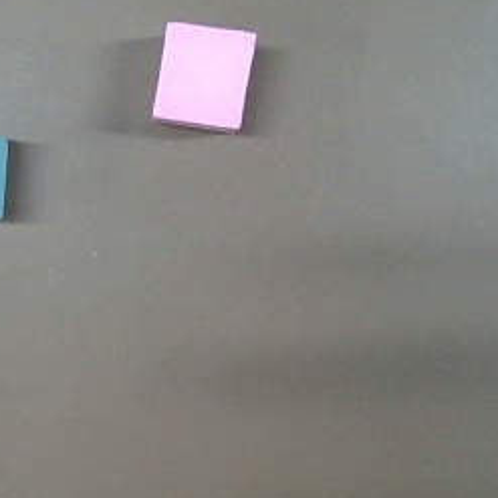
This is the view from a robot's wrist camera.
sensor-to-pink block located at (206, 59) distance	20 inches.
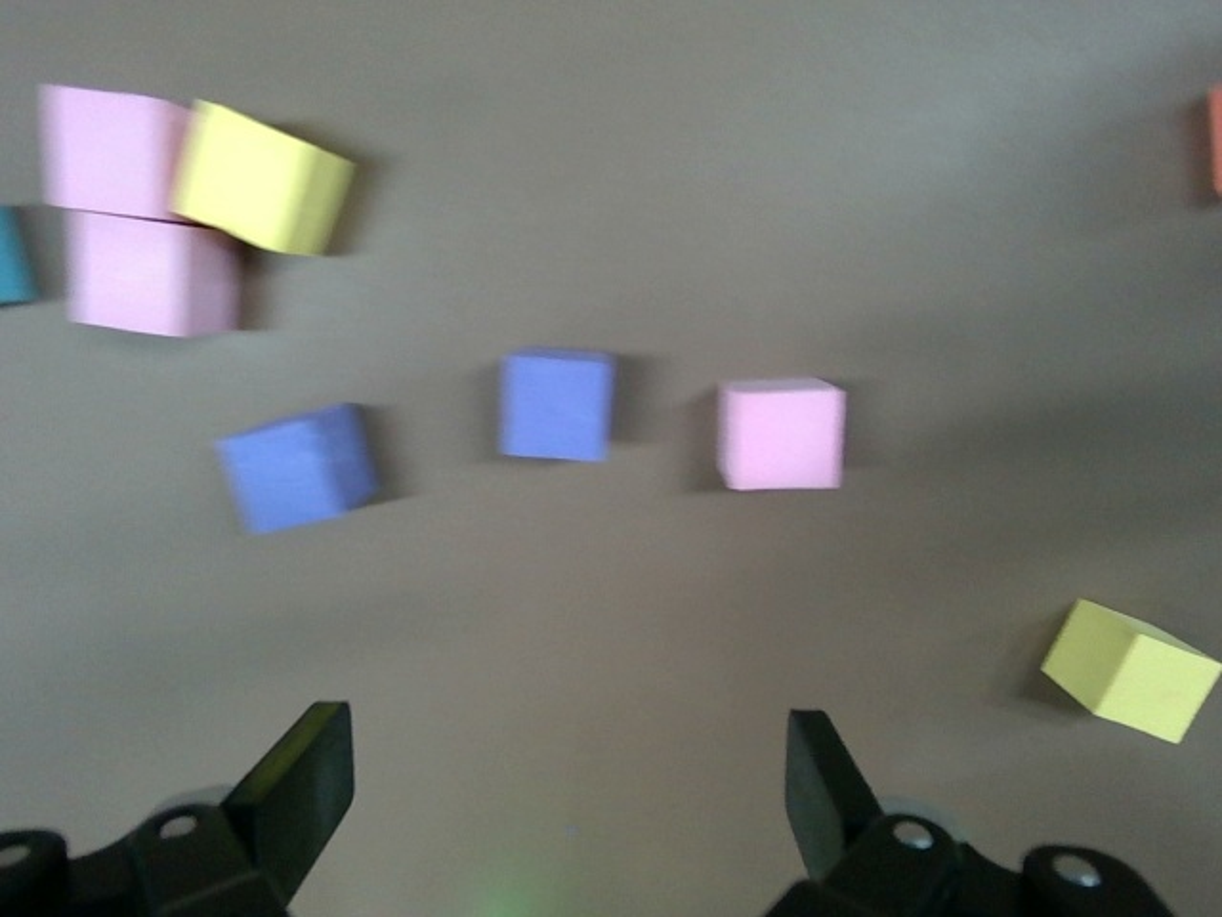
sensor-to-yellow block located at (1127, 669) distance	18 inches.
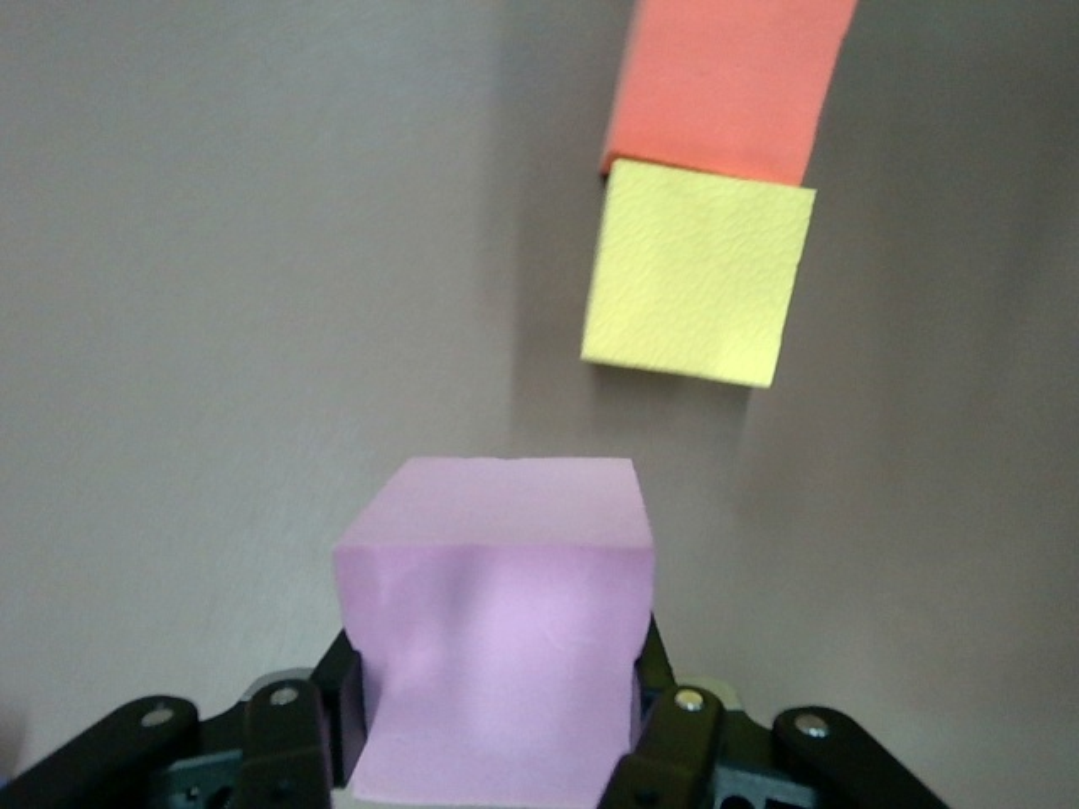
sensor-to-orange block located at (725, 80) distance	7 inches.
